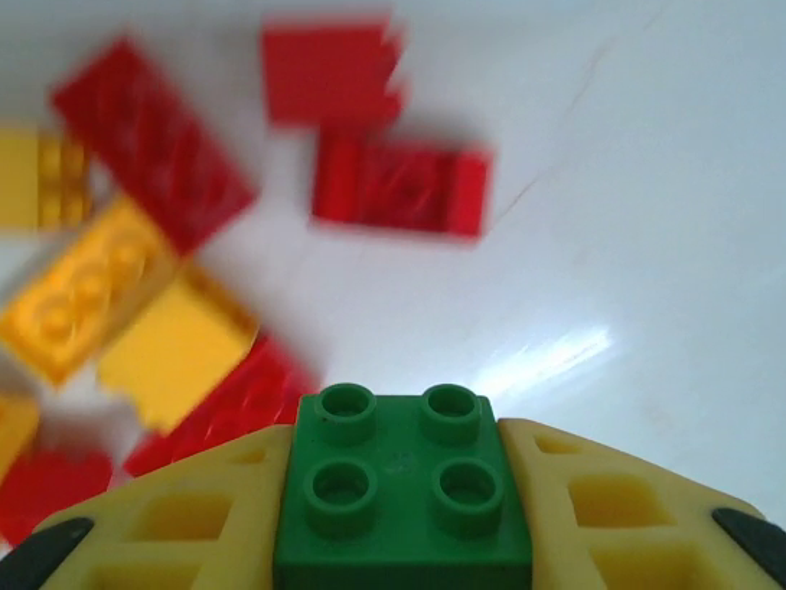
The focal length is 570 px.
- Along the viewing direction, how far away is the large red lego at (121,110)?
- Looks like 6.8 inches.
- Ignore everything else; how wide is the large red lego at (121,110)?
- Roughly 1.2 inches.
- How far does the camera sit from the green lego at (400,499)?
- I'd say 2.8 inches.
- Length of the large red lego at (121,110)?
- It's about 2.4 inches long.
